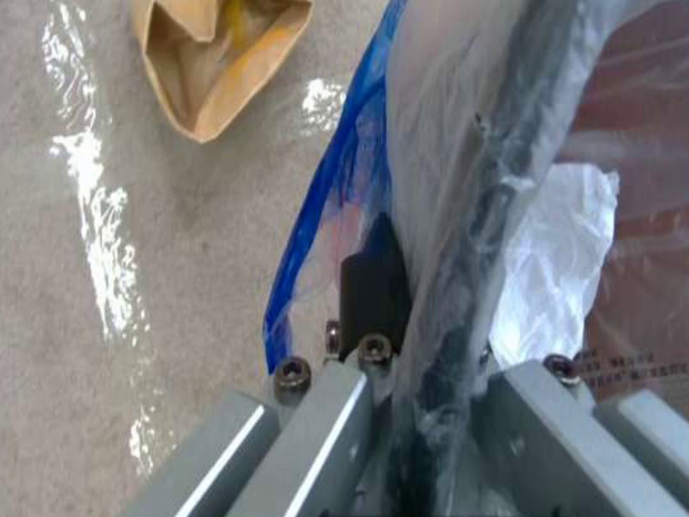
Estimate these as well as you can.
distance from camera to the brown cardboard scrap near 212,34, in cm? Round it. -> Roughly 36cm.
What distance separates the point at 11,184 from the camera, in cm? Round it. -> 37cm, roughly.
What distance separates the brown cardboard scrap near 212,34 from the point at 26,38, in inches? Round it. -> roughly 6in
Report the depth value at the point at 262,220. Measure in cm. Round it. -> About 43cm.
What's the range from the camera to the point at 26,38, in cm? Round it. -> Looks like 36cm.
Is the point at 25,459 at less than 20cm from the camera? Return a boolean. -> false
